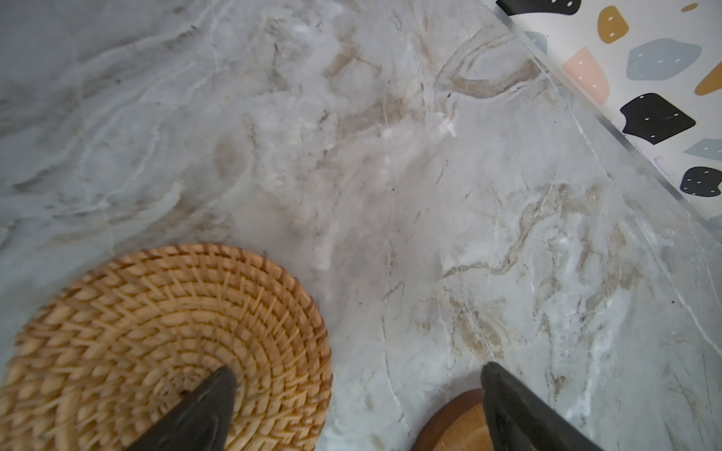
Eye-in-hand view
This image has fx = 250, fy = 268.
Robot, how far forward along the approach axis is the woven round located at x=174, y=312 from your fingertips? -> 1.2 cm
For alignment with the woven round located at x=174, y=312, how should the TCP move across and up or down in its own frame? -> left by 6.7 cm; up by 2.2 cm
